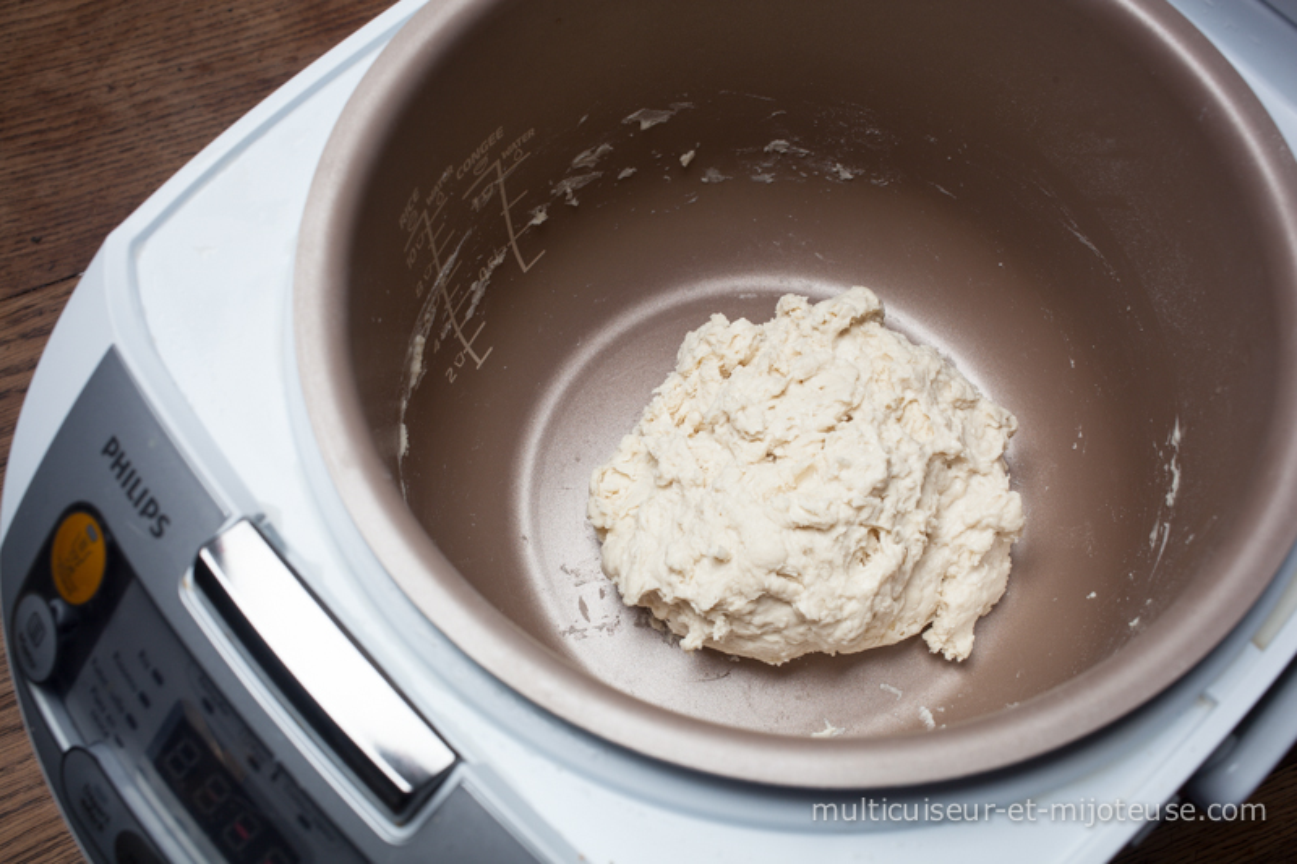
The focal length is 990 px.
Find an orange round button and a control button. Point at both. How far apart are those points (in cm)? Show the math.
Orange round button: pixel (78, 558), depth ≈ 22.2 cm
Control button: pixel (99, 806), depth ≈ 21.7 cm
Difference across the image ≈ 5.4 cm
Depth difference = 22.2 − 21.7 = 0.5 cm
Straight-line distance = √(difference across the image² + depth difference²) = √(5.4² + 0.5²) = 5.4 cm
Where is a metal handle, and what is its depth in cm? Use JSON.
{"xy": [321, 668], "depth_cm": 20.1}
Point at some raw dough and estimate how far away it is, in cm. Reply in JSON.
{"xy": [811, 488], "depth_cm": 28.0}
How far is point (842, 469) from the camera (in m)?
0.278
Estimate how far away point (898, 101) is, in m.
0.302
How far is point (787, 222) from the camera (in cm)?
35.2
